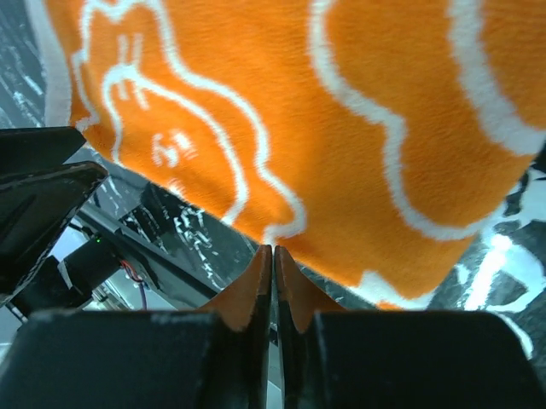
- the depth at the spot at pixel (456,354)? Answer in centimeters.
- Roughly 3.1 centimeters.
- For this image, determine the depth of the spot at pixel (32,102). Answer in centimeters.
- That's 34.6 centimeters.
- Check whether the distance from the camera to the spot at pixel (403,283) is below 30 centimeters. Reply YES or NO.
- YES
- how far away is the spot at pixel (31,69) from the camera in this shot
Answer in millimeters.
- Close to 288 millimeters.
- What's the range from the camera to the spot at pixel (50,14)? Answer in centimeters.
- It's roughly 16.9 centimeters from the lens.
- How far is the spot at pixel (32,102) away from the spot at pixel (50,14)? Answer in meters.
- 0.225 meters or so.
